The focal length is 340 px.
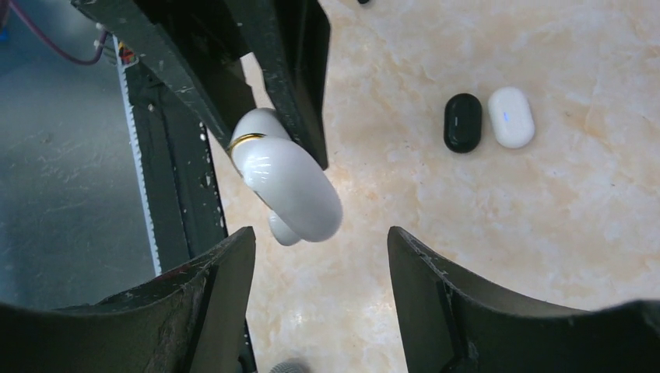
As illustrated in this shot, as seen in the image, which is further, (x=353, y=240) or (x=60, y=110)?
(x=60, y=110)

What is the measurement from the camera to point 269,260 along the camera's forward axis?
1.489 feet

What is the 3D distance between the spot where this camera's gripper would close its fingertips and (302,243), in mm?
299

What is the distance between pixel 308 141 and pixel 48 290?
64.9 centimetres

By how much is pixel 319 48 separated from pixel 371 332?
35.7 centimetres

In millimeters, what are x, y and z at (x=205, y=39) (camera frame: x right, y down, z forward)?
(-55, -66, 148)

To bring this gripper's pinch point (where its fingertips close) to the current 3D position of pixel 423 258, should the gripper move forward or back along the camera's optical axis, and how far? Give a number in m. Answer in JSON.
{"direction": "back", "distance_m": 0.045}

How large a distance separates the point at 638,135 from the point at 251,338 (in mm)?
513

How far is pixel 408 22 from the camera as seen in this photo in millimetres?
411

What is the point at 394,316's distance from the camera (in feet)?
1.336

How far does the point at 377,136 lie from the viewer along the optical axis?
41.8 cm

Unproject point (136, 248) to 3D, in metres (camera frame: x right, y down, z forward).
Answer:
(-0.295, 0.091, 0.508)

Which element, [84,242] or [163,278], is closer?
[163,278]

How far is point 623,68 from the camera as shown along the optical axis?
34.9 centimetres

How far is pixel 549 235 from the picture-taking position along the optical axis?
364 mm

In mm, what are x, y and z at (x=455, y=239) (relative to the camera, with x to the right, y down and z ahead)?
(146, 59, 391)

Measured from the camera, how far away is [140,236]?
1.663ft

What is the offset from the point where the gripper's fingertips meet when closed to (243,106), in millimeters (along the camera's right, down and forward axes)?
(-37, -59, 10)

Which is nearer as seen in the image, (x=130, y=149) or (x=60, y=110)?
(x=130, y=149)

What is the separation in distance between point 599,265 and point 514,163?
0.136 metres

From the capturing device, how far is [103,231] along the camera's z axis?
20.72 inches

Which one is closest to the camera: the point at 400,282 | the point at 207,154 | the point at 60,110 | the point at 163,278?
the point at 163,278

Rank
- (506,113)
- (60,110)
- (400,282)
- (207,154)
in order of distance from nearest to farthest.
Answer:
(400,282), (506,113), (207,154), (60,110)

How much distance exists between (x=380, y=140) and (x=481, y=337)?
369 millimetres

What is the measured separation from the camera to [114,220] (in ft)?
1.710

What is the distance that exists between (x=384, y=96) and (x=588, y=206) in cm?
25.4

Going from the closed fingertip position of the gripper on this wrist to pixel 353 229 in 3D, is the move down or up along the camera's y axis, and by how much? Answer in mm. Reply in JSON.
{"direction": "down", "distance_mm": 31}
